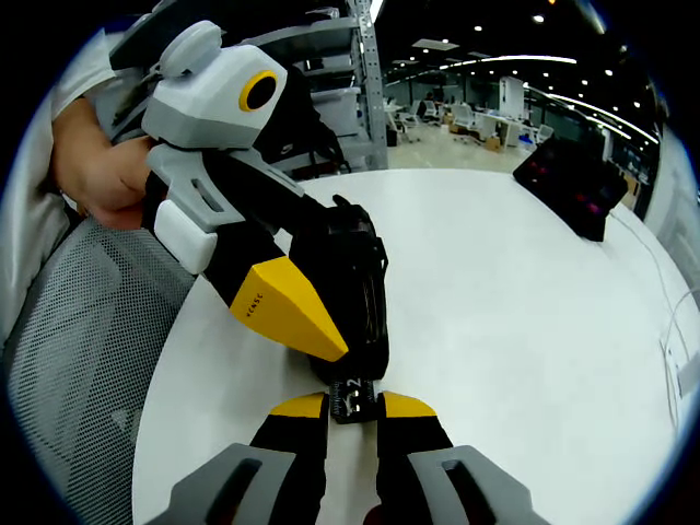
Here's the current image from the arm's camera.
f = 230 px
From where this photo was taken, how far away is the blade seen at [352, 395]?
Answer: 0.118 m
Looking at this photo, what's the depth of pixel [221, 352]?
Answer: 0.168 m
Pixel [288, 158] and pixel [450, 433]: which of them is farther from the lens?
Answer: pixel [288, 158]
